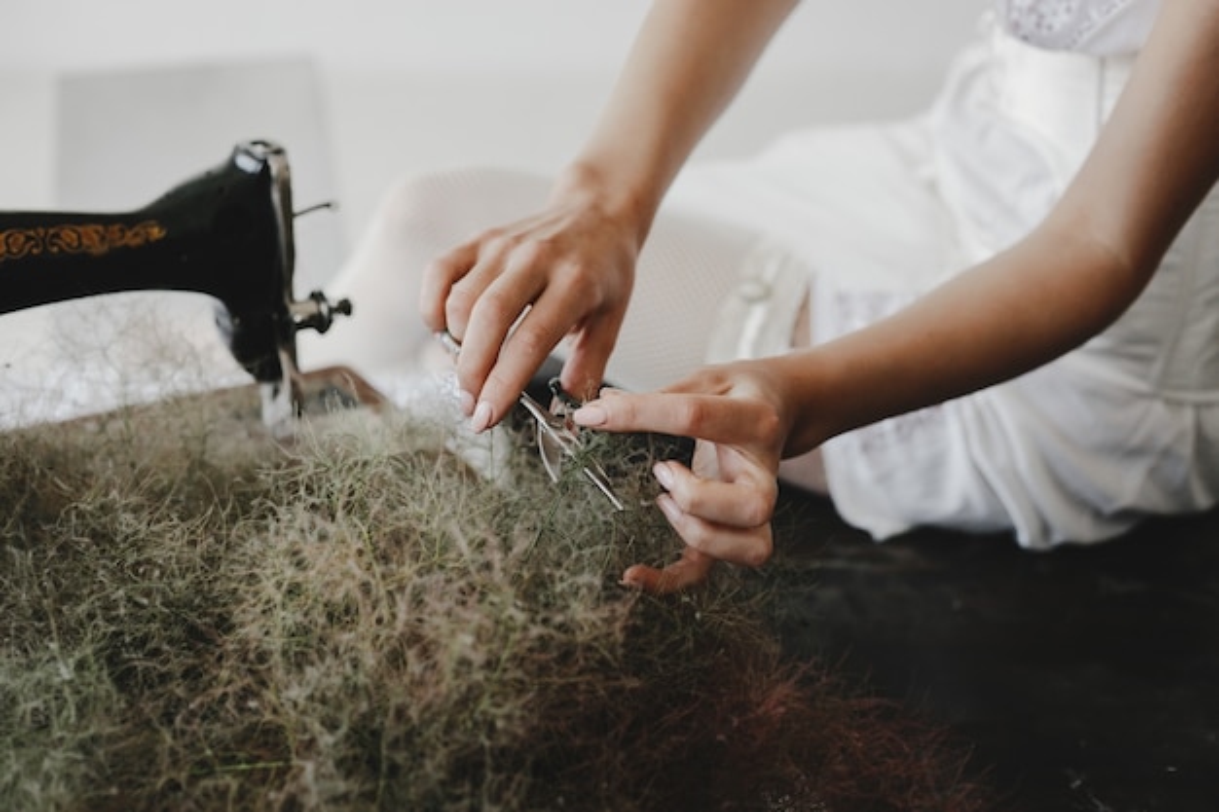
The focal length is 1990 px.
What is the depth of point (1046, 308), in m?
1.195
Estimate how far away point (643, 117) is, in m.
1.312
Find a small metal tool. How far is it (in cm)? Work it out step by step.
Location: (555, 435)
Endpoints: (446, 332), (626, 507)
Size in the image = √((626 - 446)² + (507 - 332)²) = 251 px
True size ≈ 12.5 cm
Distance from the camera = focal length · true size / size in the image = 1990 · 12.5 / 251 = 99.1 cm
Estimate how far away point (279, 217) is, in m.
1.146
